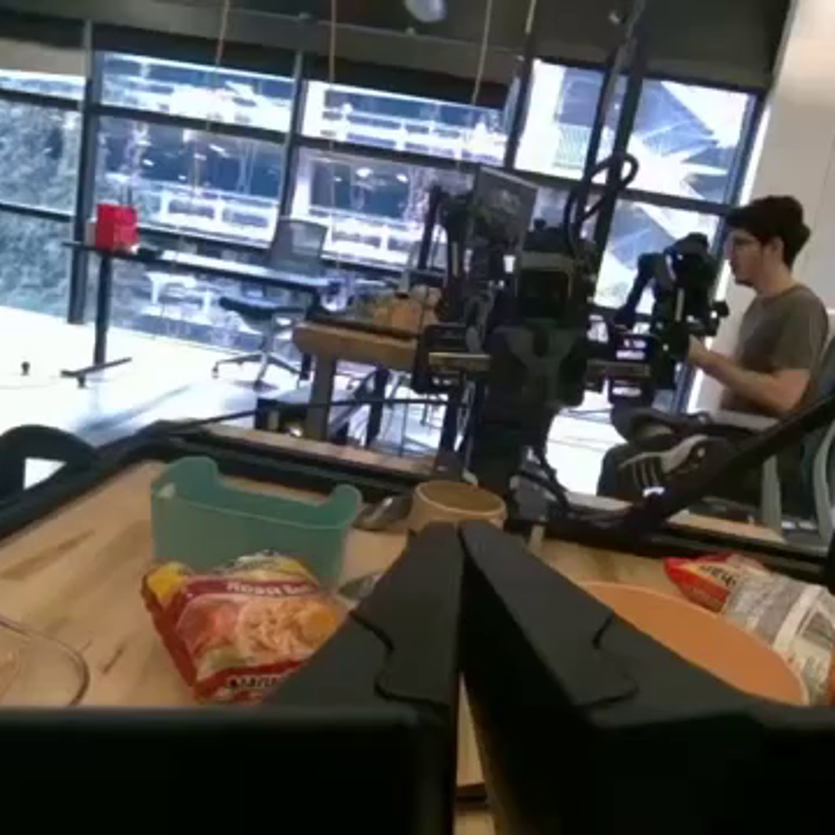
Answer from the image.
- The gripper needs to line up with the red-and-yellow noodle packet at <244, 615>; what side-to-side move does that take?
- left 9.6 cm
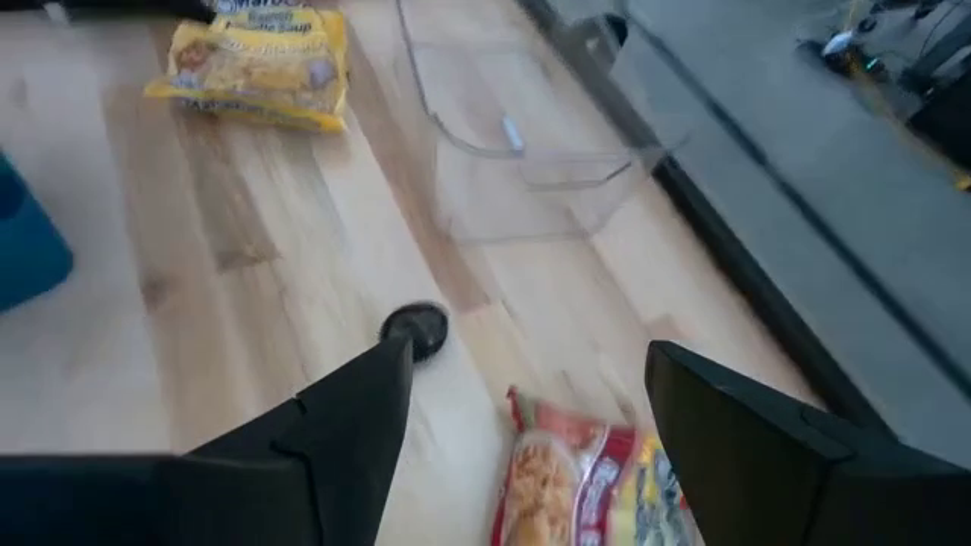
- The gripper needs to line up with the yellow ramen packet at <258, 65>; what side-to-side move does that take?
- left 17.7 cm
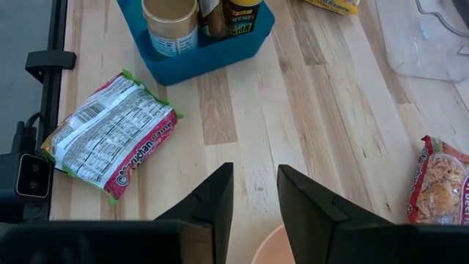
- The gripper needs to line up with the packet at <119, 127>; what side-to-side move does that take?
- left 14.0 cm
